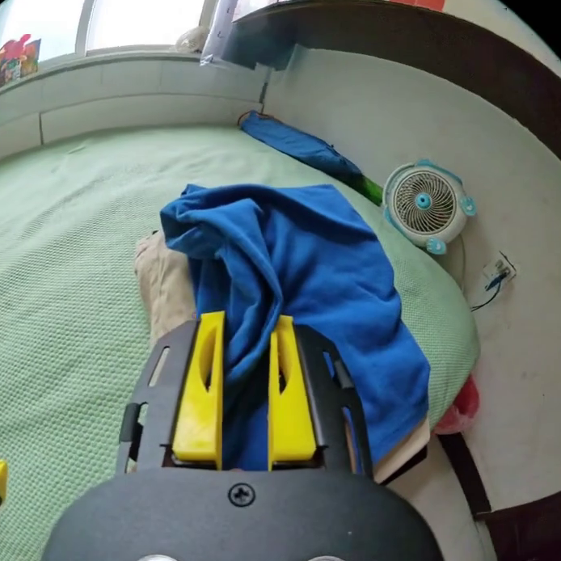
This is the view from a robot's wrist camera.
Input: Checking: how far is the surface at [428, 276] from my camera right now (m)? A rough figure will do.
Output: Around 0.61 metres.
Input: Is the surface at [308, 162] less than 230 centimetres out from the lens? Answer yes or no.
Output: Yes.
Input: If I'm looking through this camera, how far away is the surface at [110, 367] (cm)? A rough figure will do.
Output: Around 20 centimetres.
